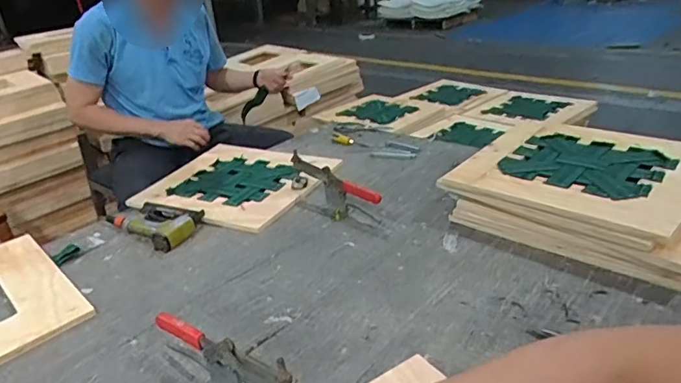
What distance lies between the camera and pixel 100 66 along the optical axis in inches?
59.15

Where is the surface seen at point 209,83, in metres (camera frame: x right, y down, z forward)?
(-0.468, -0.385, 1.799)

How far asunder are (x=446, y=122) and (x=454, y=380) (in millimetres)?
1752

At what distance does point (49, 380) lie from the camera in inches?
30.26

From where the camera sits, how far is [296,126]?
9.306 feet

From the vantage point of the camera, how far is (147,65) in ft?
5.059

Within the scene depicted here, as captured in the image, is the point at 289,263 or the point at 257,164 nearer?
the point at 289,263

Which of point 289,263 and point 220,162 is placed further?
point 220,162

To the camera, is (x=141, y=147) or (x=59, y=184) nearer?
(x=141, y=147)

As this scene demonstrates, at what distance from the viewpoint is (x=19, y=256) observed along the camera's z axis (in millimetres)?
1085

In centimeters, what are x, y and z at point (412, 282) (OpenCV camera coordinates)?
(12.9, 16.3, 90.3)

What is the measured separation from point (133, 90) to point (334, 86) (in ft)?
4.184

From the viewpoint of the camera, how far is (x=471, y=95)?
2.352m

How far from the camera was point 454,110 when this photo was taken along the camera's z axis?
217.9 centimetres

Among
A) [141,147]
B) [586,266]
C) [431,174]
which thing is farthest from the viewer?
[141,147]

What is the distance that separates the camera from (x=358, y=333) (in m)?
0.807

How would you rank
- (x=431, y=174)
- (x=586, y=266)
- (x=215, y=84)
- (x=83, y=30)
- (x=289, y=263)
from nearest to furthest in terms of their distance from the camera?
(x=586, y=266), (x=289, y=263), (x=431, y=174), (x=83, y=30), (x=215, y=84)

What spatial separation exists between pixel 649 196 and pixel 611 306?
0.724ft

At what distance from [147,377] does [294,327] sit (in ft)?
0.763

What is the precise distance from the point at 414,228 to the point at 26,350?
738 mm

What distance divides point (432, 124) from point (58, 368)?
1.636 m

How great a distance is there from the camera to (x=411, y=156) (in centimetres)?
141.7

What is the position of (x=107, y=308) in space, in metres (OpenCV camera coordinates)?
(-0.424, 0.213, 0.919)
